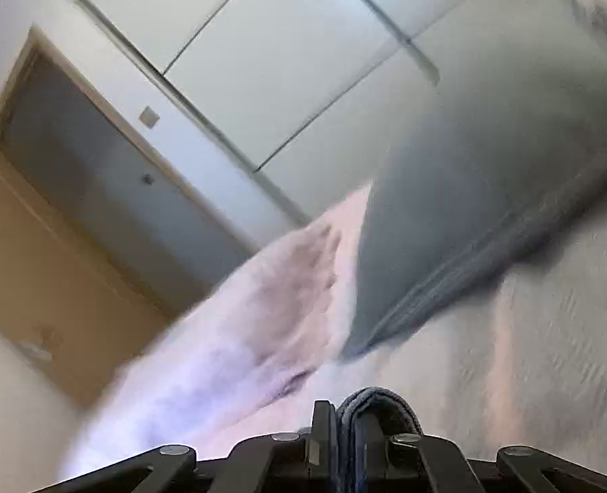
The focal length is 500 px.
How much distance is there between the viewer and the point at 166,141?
2377 mm

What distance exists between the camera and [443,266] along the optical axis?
0.444m

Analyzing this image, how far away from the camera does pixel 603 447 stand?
20.7 centimetres

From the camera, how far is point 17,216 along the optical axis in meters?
2.485

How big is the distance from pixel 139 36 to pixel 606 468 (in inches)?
94.83

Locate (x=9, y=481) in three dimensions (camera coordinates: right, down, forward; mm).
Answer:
(-1290, 963, 1751)

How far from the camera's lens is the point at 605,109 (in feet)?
1.036

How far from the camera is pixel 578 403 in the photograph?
238 mm

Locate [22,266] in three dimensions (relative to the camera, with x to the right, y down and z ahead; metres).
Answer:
(-1.465, 0.072, 2.354)

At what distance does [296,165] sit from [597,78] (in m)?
2.012

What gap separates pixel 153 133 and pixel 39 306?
102.9cm

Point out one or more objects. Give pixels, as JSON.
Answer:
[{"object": "wooden-framed doorway", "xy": [60, 200]}]

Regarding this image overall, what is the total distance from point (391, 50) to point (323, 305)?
1.571 m

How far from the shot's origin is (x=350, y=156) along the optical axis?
220.8 centimetres

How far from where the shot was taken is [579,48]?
12.67 inches

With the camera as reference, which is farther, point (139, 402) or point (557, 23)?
point (139, 402)

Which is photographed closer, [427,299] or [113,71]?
[427,299]
